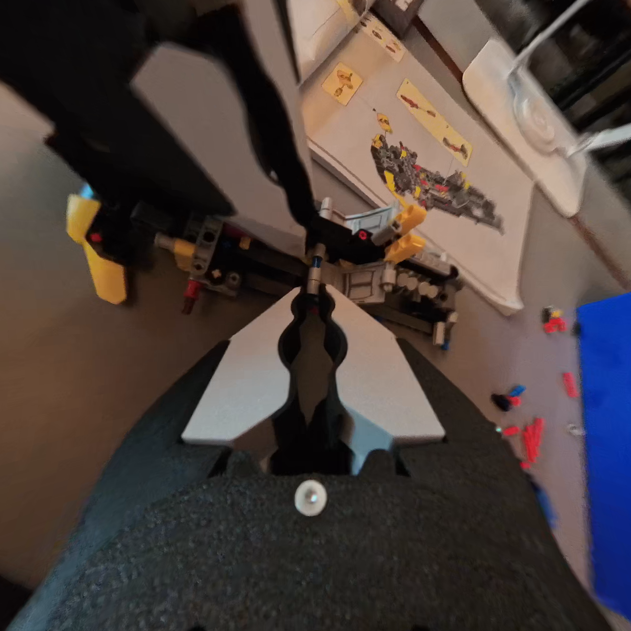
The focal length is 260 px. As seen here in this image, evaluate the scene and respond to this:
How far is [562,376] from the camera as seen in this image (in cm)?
26.2

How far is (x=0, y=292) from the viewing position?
0.362 feet

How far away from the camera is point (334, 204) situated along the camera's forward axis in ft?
0.629

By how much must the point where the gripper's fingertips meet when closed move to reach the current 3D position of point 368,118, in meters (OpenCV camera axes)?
(0.045, -0.149, 0.068)

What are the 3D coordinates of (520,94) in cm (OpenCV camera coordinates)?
(26.5, -28.5, 34.1)

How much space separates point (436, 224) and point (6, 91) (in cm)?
27.4

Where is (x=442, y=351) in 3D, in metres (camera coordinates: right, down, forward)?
(0.098, 0.028, 0.204)

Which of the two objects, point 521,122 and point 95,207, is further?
point 521,122

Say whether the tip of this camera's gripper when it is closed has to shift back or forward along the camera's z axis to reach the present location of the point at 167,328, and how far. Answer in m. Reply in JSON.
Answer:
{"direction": "back", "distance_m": 0.020}

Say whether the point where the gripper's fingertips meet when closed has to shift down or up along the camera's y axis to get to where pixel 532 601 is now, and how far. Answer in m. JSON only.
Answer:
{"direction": "down", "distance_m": 0.057}

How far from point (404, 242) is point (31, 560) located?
0.198 m

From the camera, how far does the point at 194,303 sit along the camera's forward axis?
0.140 meters

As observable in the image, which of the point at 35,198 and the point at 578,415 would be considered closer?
the point at 35,198

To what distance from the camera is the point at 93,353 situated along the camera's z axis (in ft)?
0.388

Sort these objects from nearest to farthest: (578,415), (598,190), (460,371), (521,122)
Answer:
(460,371)
(578,415)
(521,122)
(598,190)

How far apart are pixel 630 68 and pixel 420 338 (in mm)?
2411

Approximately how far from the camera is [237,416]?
0.226 feet

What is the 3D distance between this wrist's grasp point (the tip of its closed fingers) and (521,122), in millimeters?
384

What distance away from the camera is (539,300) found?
27.2cm

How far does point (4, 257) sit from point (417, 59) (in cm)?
37.4

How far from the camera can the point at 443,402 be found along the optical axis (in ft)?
0.238

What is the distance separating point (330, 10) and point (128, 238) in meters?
0.231

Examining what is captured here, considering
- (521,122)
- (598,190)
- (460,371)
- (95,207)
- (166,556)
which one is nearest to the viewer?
(166,556)

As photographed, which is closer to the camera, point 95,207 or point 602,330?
point 95,207

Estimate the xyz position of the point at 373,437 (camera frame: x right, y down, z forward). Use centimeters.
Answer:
(1.4, 3.0, 6.5)

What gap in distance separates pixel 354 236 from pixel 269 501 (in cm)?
12.4

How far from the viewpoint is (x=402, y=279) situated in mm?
152
